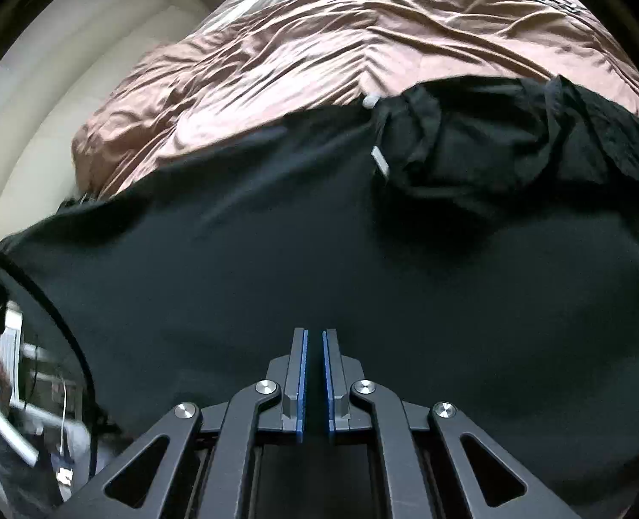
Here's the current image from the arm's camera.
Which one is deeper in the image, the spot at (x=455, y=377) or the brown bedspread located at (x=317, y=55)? brown bedspread located at (x=317, y=55)
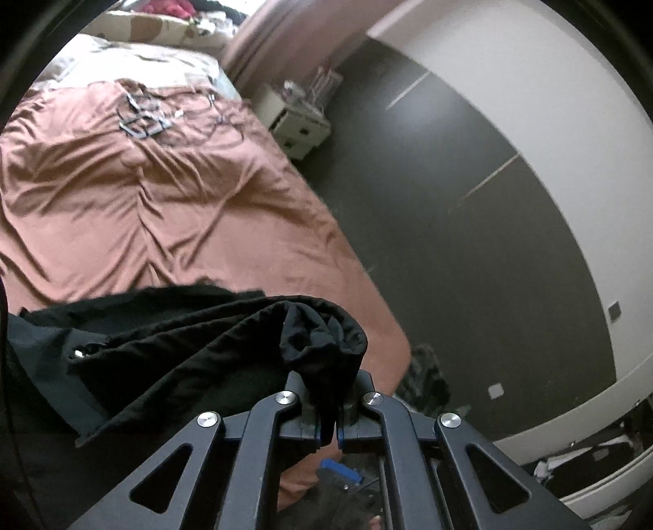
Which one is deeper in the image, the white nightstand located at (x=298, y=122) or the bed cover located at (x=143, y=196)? white nightstand
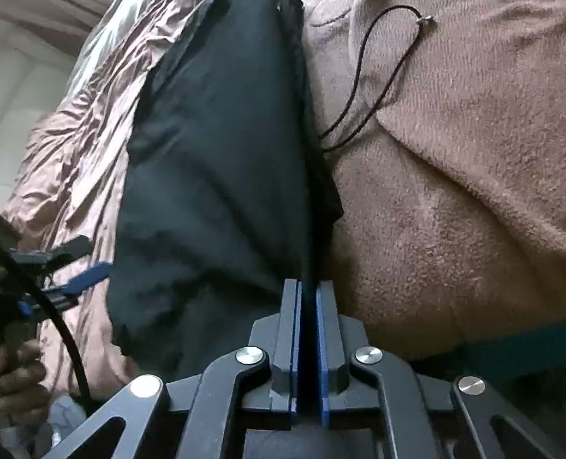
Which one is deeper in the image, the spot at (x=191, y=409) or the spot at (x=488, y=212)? spot at (x=488, y=212)
